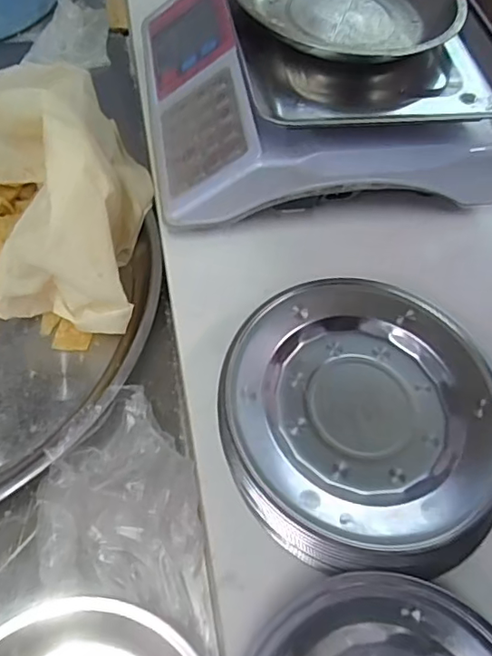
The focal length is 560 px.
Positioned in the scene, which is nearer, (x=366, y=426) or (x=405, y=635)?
(x=405, y=635)

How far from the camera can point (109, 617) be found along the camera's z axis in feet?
1.387

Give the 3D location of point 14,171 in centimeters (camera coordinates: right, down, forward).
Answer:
(-25.7, -17.3, 60.2)

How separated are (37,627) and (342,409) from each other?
0.266m

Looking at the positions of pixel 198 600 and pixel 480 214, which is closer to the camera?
pixel 198 600

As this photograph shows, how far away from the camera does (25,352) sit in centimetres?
55.9

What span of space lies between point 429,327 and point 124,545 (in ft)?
0.983

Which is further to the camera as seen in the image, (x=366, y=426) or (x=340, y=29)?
(x=340, y=29)

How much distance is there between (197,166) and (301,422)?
0.797ft

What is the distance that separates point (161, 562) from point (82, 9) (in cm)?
80.1

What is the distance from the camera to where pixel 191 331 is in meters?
0.486

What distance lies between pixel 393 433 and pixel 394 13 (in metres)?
0.405

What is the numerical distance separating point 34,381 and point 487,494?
40.0cm

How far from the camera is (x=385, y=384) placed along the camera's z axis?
17.55 inches

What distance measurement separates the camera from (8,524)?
486mm

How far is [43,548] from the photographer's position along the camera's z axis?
47.0 centimetres

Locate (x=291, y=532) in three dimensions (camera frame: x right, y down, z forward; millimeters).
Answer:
(29, 131, 379)

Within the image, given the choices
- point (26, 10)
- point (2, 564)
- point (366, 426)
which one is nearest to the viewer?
point (366, 426)

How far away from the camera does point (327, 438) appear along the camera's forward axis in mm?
418

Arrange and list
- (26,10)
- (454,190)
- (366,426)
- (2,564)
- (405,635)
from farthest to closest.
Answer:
(26,10) > (454,190) > (2,564) > (366,426) > (405,635)

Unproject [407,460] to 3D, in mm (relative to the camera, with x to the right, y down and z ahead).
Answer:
(114, 93, 413)

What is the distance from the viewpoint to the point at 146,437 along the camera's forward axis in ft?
1.650

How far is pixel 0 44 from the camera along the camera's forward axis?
0.811 m
